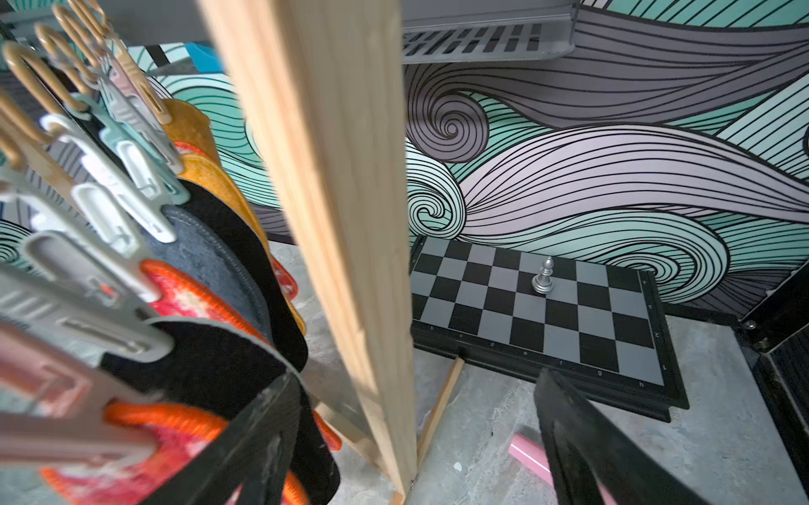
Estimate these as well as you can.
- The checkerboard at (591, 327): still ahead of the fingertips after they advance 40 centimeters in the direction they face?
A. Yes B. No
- B
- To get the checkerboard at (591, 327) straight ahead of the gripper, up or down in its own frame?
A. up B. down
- B
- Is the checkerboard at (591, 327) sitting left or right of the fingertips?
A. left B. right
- B
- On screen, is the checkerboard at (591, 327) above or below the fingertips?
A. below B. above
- B
